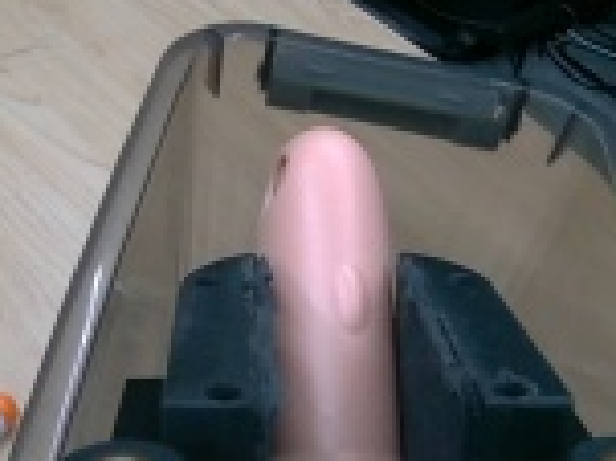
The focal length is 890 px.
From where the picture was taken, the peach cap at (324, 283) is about 10 cm away.
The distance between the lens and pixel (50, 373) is 20 cm.
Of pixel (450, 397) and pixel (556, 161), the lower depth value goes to pixel (450, 397).
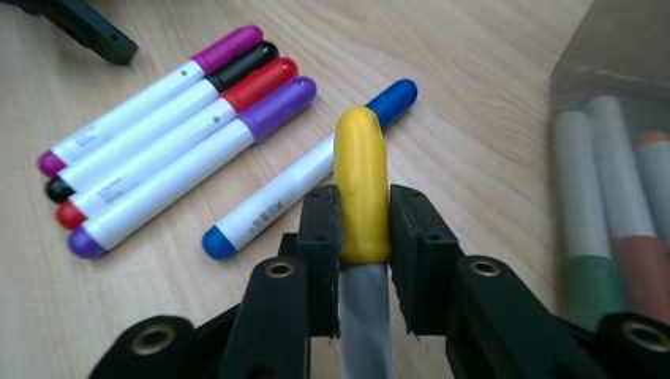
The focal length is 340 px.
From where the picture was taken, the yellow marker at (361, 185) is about 10 cm away.
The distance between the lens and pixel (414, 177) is 17 cm.
